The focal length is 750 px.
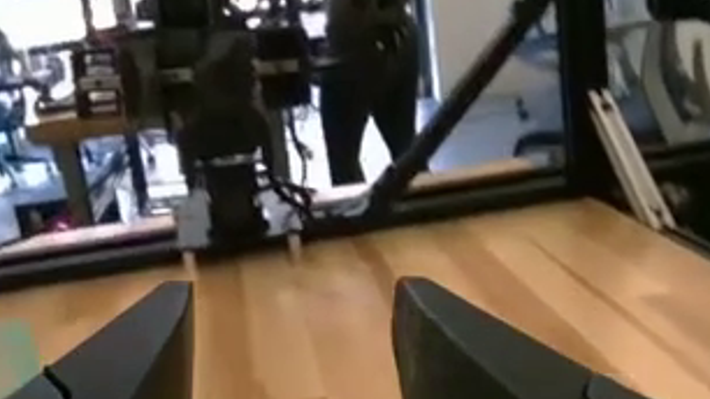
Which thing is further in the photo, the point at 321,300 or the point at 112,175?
the point at 112,175

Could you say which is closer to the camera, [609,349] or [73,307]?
[609,349]

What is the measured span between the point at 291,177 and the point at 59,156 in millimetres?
1268

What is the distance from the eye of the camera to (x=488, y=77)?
0.76 m

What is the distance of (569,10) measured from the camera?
2.499 feet

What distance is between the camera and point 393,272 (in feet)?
2.23

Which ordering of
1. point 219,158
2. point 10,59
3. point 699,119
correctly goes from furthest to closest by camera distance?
1. point 10,59
2. point 699,119
3. point 219,158

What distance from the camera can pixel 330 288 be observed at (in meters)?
0.66

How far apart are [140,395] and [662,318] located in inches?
21.20

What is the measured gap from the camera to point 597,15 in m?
0.77

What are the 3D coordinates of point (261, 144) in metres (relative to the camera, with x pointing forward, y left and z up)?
(0.732, 0.093, 0.053)

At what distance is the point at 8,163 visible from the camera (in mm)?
3823

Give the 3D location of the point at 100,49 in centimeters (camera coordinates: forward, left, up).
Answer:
(57.6, 20.3, 12.0)

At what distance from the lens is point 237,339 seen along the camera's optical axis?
577mm

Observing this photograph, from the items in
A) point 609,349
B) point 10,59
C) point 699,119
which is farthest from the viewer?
point 10,59

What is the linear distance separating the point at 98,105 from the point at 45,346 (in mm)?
205

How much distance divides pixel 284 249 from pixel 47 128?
1.28 meters

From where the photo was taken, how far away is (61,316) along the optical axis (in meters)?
0.65

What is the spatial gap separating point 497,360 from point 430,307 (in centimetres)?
1.6

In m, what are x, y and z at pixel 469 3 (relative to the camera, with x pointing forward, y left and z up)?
(4.073, -0.584, 1.029)

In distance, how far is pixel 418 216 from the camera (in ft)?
2.62

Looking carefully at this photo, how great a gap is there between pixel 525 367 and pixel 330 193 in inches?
31.87

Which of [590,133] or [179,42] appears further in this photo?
[590,133]
